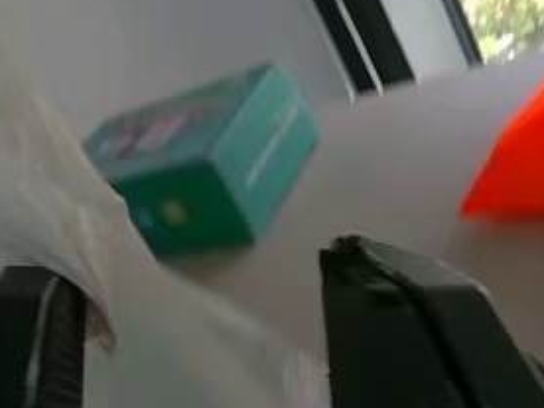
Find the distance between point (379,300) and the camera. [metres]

0.083 metres

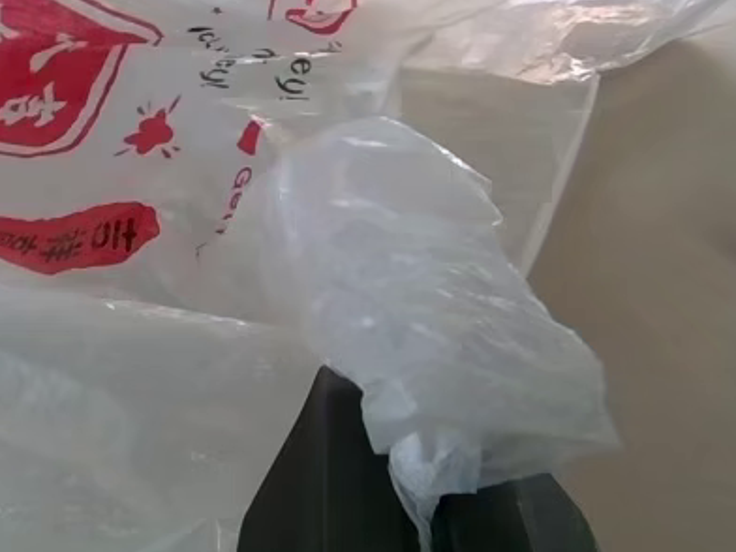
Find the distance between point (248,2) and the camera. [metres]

0.224 metres

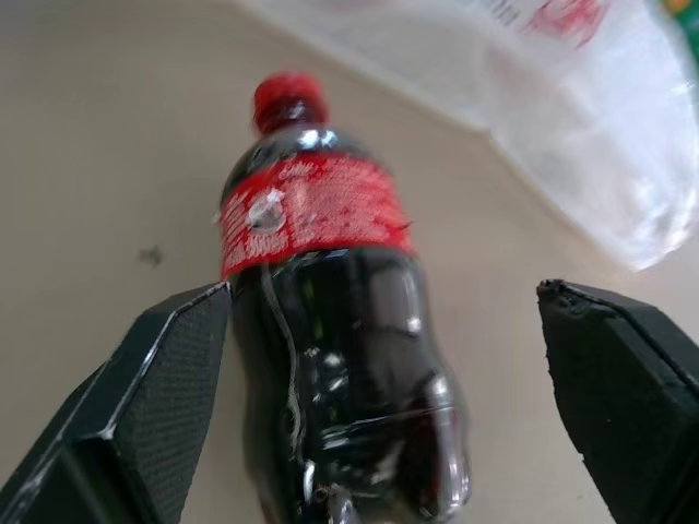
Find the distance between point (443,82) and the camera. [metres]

0.231 metres

